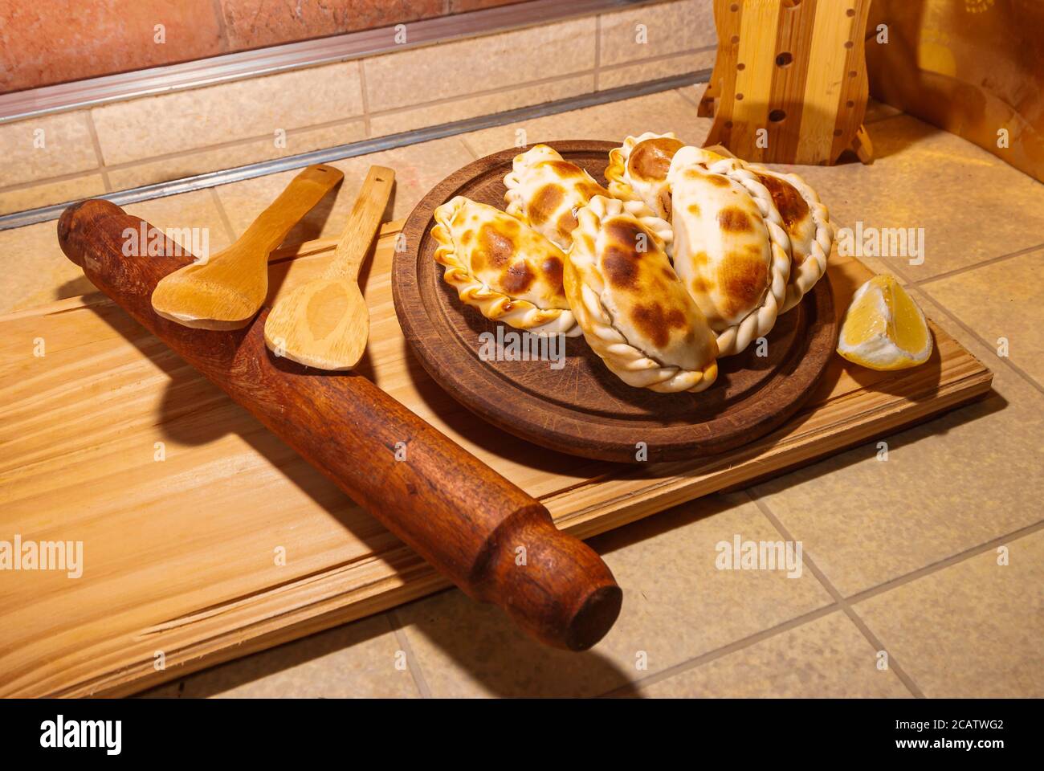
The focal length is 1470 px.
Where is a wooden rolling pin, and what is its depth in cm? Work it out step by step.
Pixel: (368, 446)
Endpoints: (59, 221), (609, 626)
Size in the image = sqrt((609 - 59)**2 + (626 - 221)**2) = 683 px
True size ~ 36.4 cm
Distance from the camera = focal length * true size / size in the image = 1470 * 36.4 / 683 = 78.3 cm
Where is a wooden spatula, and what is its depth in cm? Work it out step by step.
Pixel: (333, 294)
Endpoints: (302, 363), (387, 169)
Size in the image = sqrt((387 - 302)**2 + (363 - 169)**2) = 212 px
True size ~ 12.6 cm
Distance from the camera = focal length * true size / size in the image = 1470 * 12.6 / 212 = 87.4 cm
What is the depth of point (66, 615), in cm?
78.7
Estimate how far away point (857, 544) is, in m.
0.848
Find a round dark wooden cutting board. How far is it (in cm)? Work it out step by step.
Pixel: (584, 375)
Endpoints: (393, 287), (787, 416)
Size in the image = sqrt((787 - 393)**2 + (416 - 287)**2) = 415 px
True size ~ 24.0 cm
Distance from the camera = focal length * true size / size in the image = 1470 * 24.0 / 415 = 85.0 cm
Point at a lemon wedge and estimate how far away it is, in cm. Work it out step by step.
Pixel: (884, 327)
Endpoints: (859, 287), (907, 367)
Size in the image = sqrt((907 - 859)**2 + (367 - 287)**2) = 93 px
True size ~ 5.6 cm
Distance from the camera = focal length * true size / size in the image = 1470 * 5.6 / 93 = 88.5 cm
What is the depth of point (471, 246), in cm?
86.8
